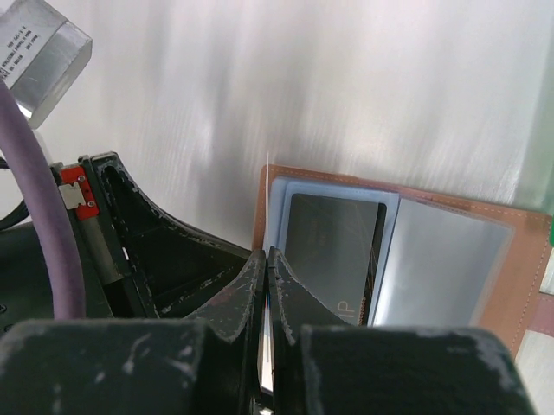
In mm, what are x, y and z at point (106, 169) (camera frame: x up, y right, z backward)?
(17, -70, -139)

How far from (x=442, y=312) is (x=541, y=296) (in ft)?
0.159

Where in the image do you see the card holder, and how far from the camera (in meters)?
(511, 259), 0.175 meters

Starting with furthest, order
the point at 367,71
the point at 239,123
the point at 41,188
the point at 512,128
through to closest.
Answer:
the point at 239,123, the point at 367,71, the point at 512,128, the point at 41,188

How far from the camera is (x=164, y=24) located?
234mm

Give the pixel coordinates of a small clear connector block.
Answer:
(35, 52)

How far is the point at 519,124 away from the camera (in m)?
0.170

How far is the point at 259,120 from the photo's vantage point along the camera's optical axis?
0.220m

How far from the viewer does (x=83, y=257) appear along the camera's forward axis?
132 mm

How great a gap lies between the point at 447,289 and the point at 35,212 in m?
0.189

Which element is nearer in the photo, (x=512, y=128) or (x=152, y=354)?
(x=152, y=354)

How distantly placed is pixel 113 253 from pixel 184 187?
114mm

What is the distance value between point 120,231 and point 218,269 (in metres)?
0.061

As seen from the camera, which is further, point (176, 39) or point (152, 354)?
point (176, 39)

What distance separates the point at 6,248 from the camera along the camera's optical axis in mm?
129

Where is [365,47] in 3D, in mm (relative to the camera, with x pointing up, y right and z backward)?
(92, 50, -191)

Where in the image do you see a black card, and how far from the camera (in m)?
(334, 251), 0.197 m

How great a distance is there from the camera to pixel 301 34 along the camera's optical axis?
0.202m

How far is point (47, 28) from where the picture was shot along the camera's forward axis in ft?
0.400

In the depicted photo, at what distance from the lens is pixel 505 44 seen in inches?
6.58
